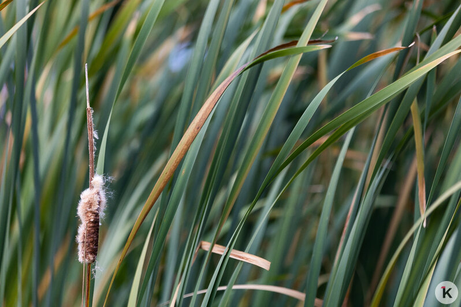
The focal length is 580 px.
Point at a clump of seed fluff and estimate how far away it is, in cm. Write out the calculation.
Position in the image: (90, 218)
Edge pixels: (86, 262), (96, 175)
Apparent size = √((96 − 86)² + (262 − 175)²) = 88 px
Real size ≈ 13.1 cm
Distance = focal length × real size / apparent size = 580 × 13.1 / 88 = 86.3 cm
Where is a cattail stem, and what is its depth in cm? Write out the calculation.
Position in the image: (89, 130)
Edge pixels: (86, 63), (92, 187)
Apparent size = √((92 − 86)² + (187 − 63)²) = 124 px
Real size ≈ 17.7 cm
Distance = focal length × real size / apparent size = 580 × 17.7 / 124 = 82.8 cm
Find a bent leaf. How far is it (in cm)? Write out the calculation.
Position in the image: (192, 137)
Edge pixels: (104, 303), (314, 45)
Apparent size = √((314 − 104)² + (303 − 45)²) = 333 px
Real size ≈ 49.6 cm
Distance = focal length × real size / apparent size = 580 × 49.6 / 333 = 86.4 cm
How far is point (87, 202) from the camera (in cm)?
85.7
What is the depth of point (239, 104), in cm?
94.5
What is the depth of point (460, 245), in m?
0.937
